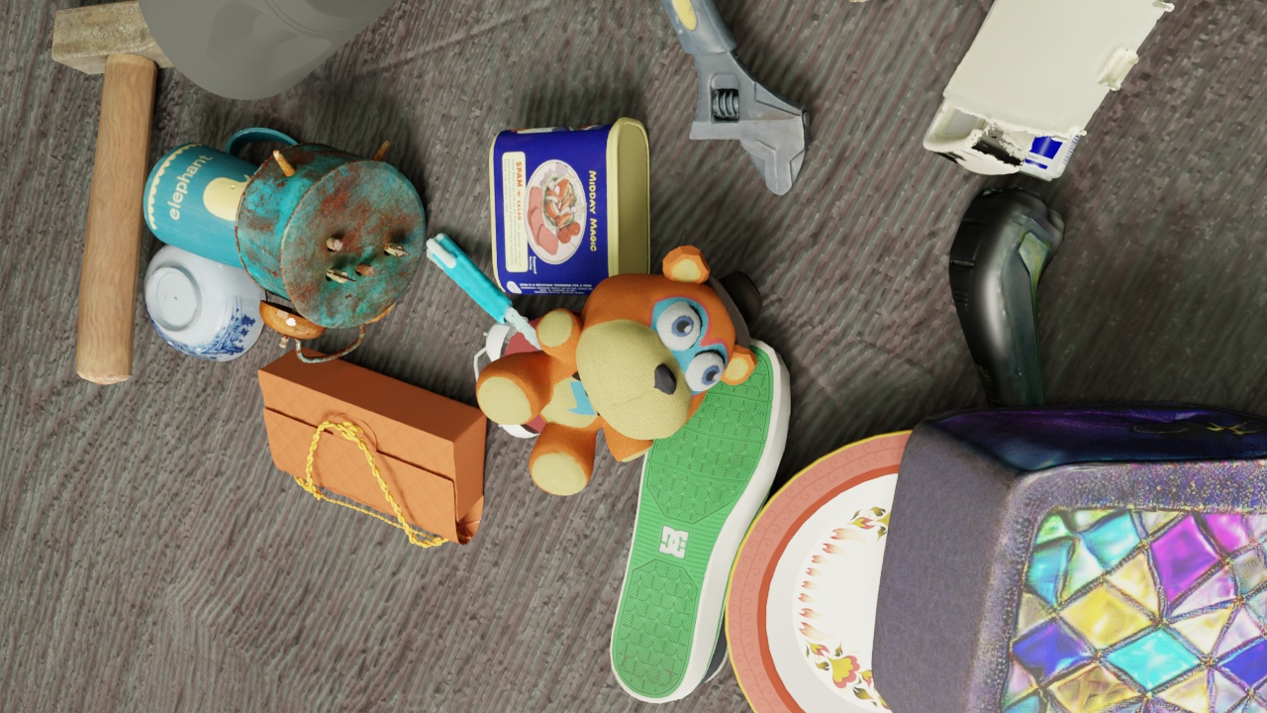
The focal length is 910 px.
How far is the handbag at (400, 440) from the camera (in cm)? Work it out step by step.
Edge pixels: (262, 400), (484, 480)
Real size parallel to the image plane ≈ 17.8 cm
Apparent size = √((484 − 262)² + (480 − 400)²) = 236 px
Depth = focal length × real size ÷ apparent size = 910 × 17.8 ÷ 236 = 68.6 cm
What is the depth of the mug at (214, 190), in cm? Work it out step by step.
Edge pixels: (260, 127), (202, 257)
Real size parallel to the image plane ≈ 10.8 cm
Apparent size = √((260 − 202)² + (257 − 127)²) = 142 px
Depth = focal length × real size ÷ apparent size = 910 × 10.8 ÷ 142 = 69.2 cm
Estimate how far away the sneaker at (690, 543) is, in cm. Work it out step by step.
Edge pixels: (758, 339), (651, 703)
Real size parallel to the image plane ≈ 25.1 cm
Apparent size = √((758 − 651)² + (703 − 339)²) = 379 px
Depth = focal length × real size ÷ apparent size = 910 × 25.1 ÷ 379 = 60.3 cm
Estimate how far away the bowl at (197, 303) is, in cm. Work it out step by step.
Edge pixels: (143, 288), (263, 327)
Real size parallel to the image plane ≈ 10.3 cm
Apparent size = √((263 − 143)² + (327 − 288)²) = 126 px
Depth = focal length × real size ÷ apparent size = 910 × 10.3 ÷ 126 = 74.4 cm
